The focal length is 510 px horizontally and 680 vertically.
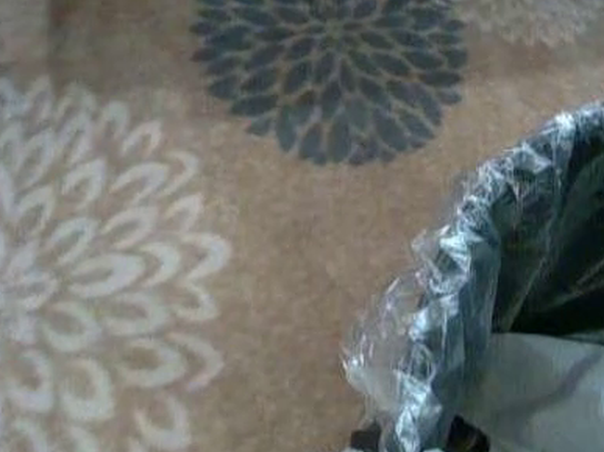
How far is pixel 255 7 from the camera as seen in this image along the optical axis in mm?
706

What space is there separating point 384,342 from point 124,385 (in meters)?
0.352

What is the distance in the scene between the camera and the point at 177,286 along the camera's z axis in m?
0.515

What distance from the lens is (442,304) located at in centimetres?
15.9

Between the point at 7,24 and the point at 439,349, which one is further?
the point at 7,24

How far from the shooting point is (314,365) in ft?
1.585

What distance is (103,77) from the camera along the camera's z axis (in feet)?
2.080

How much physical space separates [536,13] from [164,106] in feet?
1.776

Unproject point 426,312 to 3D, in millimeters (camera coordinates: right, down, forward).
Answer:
(41, 21, 159)

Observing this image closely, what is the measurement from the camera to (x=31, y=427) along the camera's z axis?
0.448 metres

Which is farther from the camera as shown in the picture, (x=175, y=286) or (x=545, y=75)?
(x=545, y=75)

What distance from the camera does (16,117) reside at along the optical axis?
60.0 centimetres

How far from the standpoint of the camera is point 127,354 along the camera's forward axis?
481mm

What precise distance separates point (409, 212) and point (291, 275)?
0.485 ft

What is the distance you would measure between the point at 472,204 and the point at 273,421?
32.9cm

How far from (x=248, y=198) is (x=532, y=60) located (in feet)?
1.417

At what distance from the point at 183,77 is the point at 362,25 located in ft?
0.802

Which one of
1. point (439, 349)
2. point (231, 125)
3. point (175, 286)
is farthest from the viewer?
point (231, 125)

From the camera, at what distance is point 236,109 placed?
62.3 centimetres

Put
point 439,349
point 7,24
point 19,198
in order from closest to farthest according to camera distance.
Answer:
point 439,349, point 19,198, point 7,24

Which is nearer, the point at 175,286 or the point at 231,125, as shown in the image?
the point at 175,286

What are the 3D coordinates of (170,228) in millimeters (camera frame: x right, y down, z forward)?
(-134, 3, 545)

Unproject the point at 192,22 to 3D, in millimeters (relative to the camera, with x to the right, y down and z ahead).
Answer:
(-138, -195, 686)
